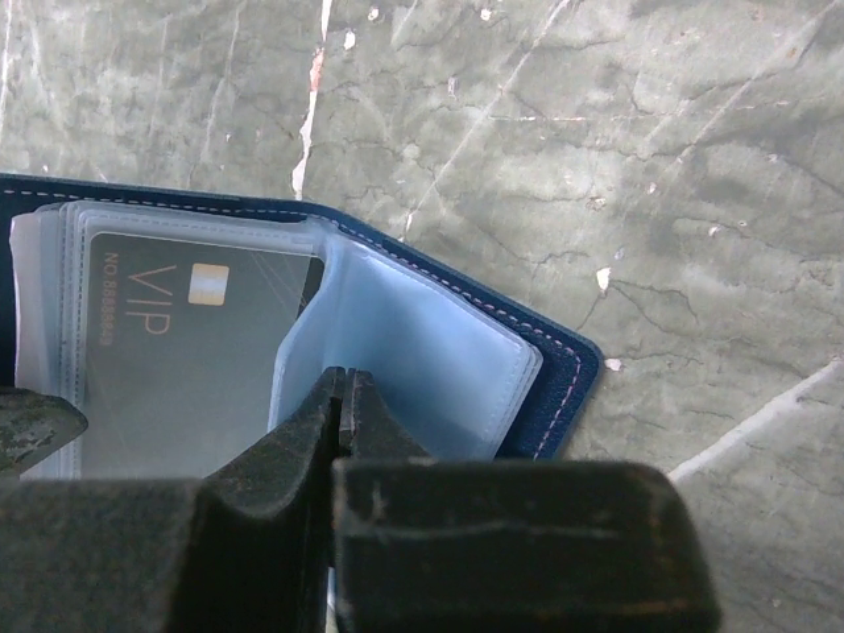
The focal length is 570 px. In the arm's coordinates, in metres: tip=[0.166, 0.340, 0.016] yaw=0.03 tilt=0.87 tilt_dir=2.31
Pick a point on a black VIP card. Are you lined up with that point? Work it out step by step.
Black VIP card: pixel (193, 303)
Going straight down, the gripper lands at: (373, 375)
Offset right in the image ≈ -0.028 m
Offset up in the image ≈ 0.023 m
Image right, in the arm's axes = (cos(yaw), sin(yaw)) = (cos(0.03), sin(0.03)) = (1.000, 0.030)
Image up, in the arm's axes = (-sin(yaw), cos(yaw)) = (-0.030, 1.000)
Move = offset right × image right + offset up × image up = -0.028 × (1.000, 0.030) + 0.023 × (-0.030, 1.000) = (-0.029, 0.022) m
New position = tip + move = (0.166, 0.340) + (-0.029, 0.022) = (0.137, 0.362) m
Distance to move = √((-0.029)² + 0.022²) = 0.036 m
Lined up (within 0.02 m)? 0.036 ≥ 0.02, so no
